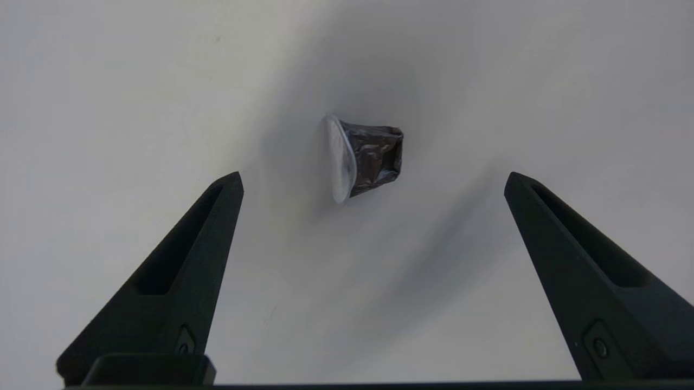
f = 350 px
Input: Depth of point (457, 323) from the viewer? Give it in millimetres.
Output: 194 millimetres
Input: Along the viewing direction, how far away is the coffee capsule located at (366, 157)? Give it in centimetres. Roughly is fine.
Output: 12 centimetres
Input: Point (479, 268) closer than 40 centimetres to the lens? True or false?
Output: True
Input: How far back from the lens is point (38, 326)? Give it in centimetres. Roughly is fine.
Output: 21 centimetres
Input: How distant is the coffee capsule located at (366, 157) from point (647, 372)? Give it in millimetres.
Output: 91 millimetres
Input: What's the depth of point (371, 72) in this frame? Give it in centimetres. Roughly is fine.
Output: 13 centimetres
